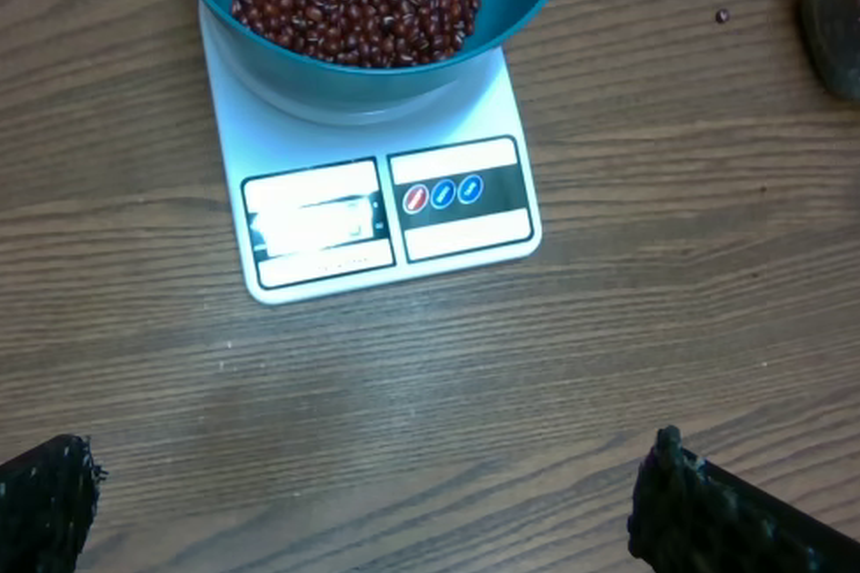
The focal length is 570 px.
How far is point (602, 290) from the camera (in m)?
0.31
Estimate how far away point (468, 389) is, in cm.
29.4
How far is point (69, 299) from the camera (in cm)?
28.3
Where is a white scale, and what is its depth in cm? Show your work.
Pixel: (382, 195)
Endpoints: (225, 157), (516, 107)
Span in pixels = sqrt((516 - 225)^2 + (157 - 107)^2) = 295 px
Actual span ≈ 15.0 cm
Depth = focal length * actual span / span in pixels = 570 * 15.0 / 295 = 29.0 cm
